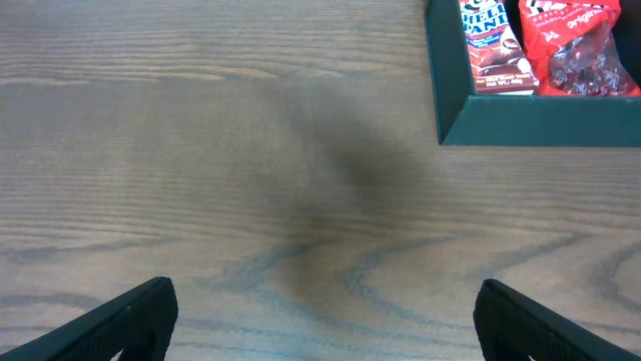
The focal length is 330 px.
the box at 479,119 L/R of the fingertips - right
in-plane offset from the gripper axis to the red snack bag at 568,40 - right by 24 centimetres / up by 6 centimetres
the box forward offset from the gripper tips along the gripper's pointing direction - 20 centimetres
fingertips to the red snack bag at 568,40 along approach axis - 27 centimetres
